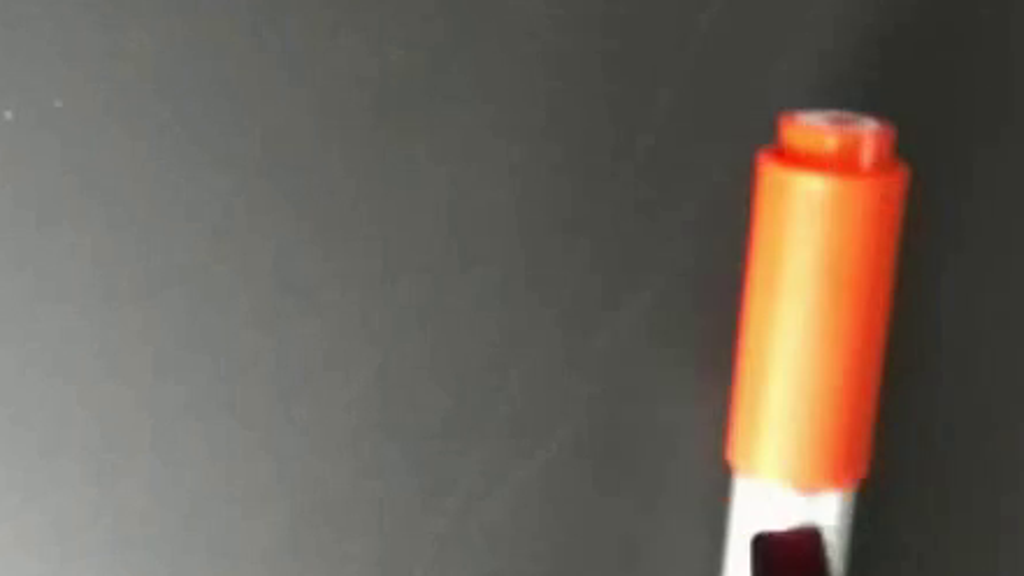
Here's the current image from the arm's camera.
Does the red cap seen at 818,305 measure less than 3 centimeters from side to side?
Yes
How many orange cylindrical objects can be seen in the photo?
Just one
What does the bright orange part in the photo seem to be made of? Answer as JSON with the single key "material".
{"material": "plastic"}
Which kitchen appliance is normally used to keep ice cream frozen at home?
A freezer
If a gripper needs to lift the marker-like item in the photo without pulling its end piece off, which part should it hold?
The white body
